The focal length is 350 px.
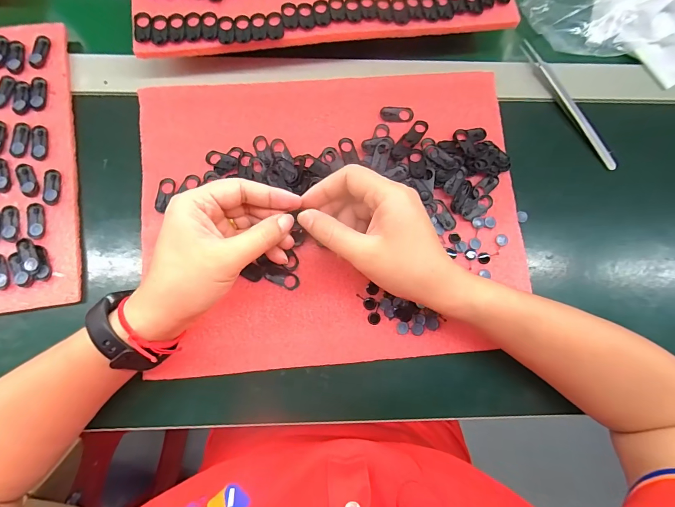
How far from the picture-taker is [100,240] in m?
0.311

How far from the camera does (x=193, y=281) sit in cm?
21.7

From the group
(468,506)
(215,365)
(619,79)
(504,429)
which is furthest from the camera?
(504,429)

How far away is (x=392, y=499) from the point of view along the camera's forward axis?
0.725 ft

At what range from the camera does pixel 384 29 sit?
1.041 ft

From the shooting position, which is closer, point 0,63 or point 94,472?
point 0,63

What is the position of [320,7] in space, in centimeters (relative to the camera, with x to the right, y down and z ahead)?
(-1.5, -22.4, 31.7)

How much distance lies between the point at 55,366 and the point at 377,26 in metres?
0.368

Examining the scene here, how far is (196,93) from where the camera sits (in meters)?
0.328

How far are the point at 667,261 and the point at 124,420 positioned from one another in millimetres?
513

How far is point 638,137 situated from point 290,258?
386 mm

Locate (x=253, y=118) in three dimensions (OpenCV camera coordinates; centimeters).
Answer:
(-8.0, -12.7, 32.8)

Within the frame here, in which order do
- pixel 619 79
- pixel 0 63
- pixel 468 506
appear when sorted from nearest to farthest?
1. pixel 468 506
2. pixel 0 63
3. pixel 619 79

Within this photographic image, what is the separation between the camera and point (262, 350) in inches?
11.68

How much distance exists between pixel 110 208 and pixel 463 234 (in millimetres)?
322

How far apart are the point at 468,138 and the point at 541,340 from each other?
0.626ft

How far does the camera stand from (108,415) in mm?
280

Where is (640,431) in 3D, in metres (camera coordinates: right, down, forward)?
(0.226, 0.133, 0.260)

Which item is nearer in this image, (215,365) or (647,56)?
(215,365)

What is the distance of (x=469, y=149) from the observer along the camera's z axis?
324mm

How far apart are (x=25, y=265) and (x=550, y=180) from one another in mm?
483

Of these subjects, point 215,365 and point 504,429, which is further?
point 504,429

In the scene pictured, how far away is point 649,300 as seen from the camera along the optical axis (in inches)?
13.07
